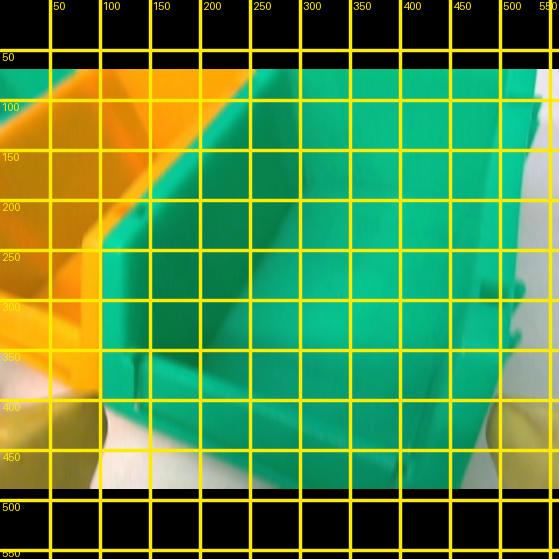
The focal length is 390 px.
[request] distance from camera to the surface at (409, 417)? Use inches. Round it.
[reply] 6
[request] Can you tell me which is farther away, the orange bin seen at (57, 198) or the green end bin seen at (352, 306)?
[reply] orange bin
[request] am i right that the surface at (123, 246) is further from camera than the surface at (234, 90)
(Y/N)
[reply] N
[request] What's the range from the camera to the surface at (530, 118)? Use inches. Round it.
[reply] 5
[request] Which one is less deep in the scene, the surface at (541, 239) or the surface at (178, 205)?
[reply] surface at (178, 205)
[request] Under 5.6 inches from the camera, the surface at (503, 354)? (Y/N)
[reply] Y
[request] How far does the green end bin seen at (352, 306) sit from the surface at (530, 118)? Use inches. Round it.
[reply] 4
